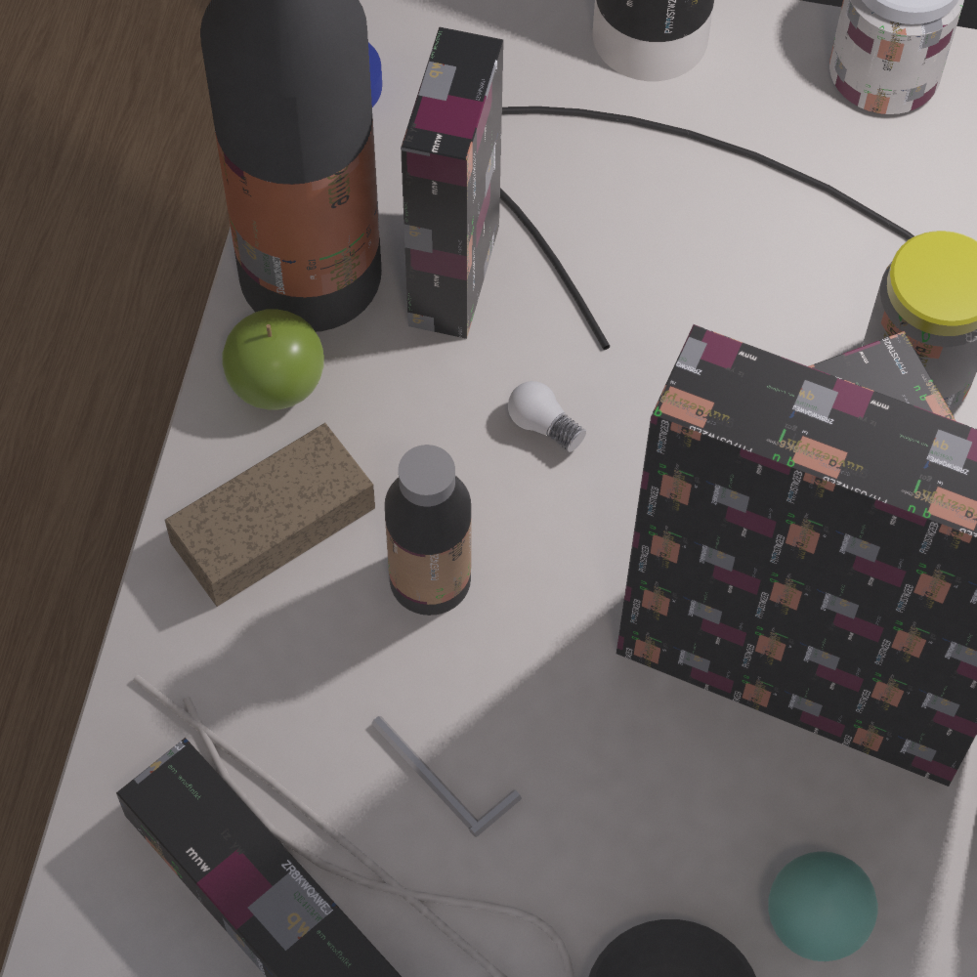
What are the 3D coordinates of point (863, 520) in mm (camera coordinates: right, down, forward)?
(172, 15, 1053)

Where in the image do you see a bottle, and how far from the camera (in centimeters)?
[428,532], 122.0 centimeters

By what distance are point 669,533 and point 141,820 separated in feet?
1.049

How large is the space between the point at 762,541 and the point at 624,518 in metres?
0.232

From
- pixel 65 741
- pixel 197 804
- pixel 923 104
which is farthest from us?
pixel 65 741

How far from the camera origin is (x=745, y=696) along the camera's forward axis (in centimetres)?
127.1

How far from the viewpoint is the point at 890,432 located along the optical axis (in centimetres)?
105.0

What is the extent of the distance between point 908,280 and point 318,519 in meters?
0.358

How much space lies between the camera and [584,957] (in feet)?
3.989

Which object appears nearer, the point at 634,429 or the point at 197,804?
the point at 197,804

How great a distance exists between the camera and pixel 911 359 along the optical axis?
120.8cm

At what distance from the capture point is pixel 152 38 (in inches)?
95.69

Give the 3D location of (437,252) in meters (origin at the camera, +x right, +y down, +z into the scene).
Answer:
(-0.029, -0.135, 1.315)

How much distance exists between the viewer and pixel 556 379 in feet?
4.526

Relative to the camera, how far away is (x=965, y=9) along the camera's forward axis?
1.880 metres

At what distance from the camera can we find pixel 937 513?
1.031m

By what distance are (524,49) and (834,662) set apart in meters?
0.509

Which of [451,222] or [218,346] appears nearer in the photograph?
[451,222]
